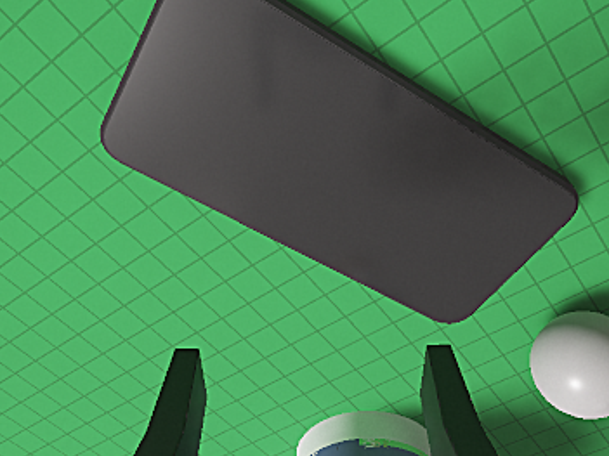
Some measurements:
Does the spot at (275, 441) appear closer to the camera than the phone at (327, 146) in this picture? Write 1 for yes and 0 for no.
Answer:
0
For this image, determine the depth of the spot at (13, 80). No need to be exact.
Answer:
8in
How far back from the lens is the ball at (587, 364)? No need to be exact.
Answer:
8in
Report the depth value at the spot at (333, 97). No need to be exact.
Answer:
8in
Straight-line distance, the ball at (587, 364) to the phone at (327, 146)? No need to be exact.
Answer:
5in
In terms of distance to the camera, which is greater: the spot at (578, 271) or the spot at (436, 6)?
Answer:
the spot at (578, 271)
